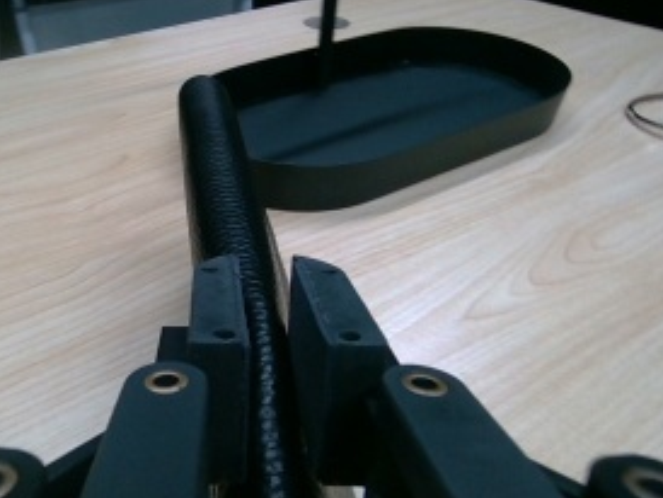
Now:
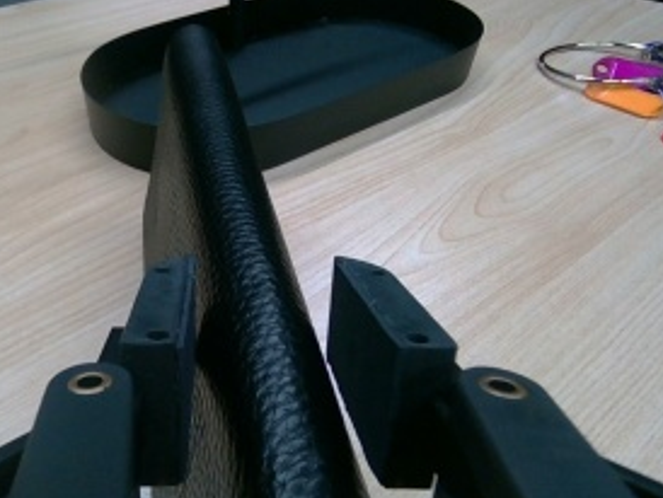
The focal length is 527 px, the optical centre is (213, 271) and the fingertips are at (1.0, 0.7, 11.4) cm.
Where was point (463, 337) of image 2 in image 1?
[556, 380]
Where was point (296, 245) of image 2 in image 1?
[387, 279]
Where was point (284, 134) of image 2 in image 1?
[372, 172]
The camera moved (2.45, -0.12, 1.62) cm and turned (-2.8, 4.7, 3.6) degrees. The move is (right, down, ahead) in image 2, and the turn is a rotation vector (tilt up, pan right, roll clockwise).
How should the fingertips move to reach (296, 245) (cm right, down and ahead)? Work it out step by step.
In image 1: (387, 279)
Lens distortion: small
With the camera's turn undone = (387, 279) rotated by (2.8, -4.7, -3.6) degrees = (340, 244)
Shift in x = 340 - 296 = 44 px
Pixels from centre = 340 - 213 = 127 px
Depth = (focal length * move right - pixels from centre * move ahead) / shift = (527 * 2.45 - 127 * 1.62) / 44 = (1291.15 - 205.74) / 44 = 1085.41 / 44 = 24.7 cm
Right of the camera = (x - centre x) * depth / focal length = (296 - 213) * 24.7 / 527 = 3.9 cm
Down from the camera = (y - centre y) * depth / focal length = (245 - 271) * 24.7 / 527 = -1.2 cm
From the fingertips = (right, down, depth) - fingertips = (3.9, -1.2, 24.7) - (1.0, 0.7, 11.4) = (2.9, -1.9, 13.3) cm
Between the fingers? no
